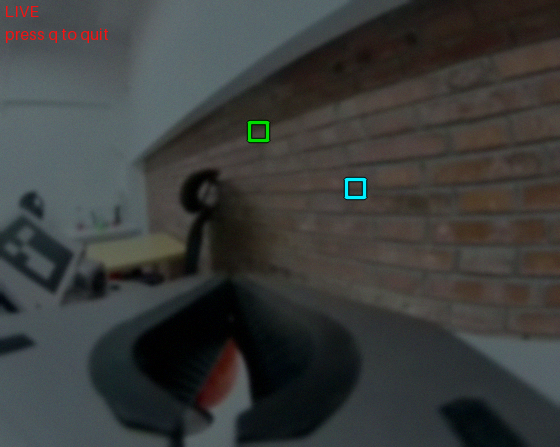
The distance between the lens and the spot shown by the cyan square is 21 in.
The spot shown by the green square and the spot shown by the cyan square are 15 in apart.
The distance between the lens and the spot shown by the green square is 28 in.
